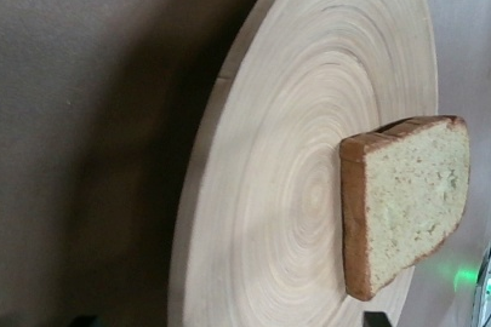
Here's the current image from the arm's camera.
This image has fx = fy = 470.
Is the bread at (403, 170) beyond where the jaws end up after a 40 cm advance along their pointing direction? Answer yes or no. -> No.
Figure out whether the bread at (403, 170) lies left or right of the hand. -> right
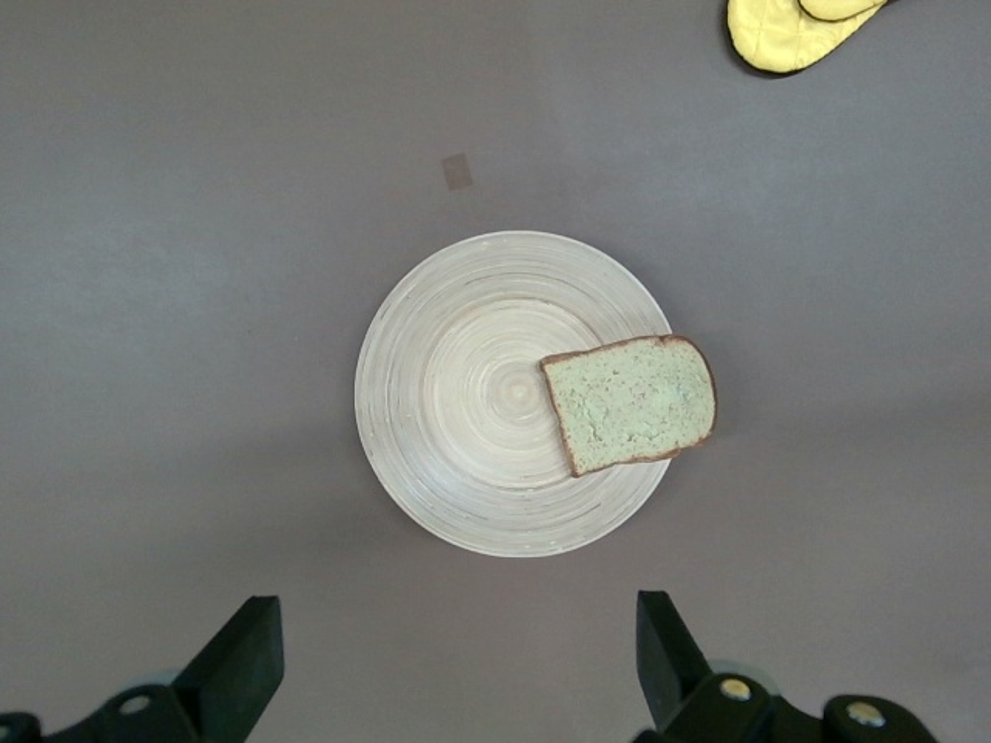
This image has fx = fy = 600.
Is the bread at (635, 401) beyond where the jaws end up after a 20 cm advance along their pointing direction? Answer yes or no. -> Yes.
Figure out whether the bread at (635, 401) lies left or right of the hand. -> right
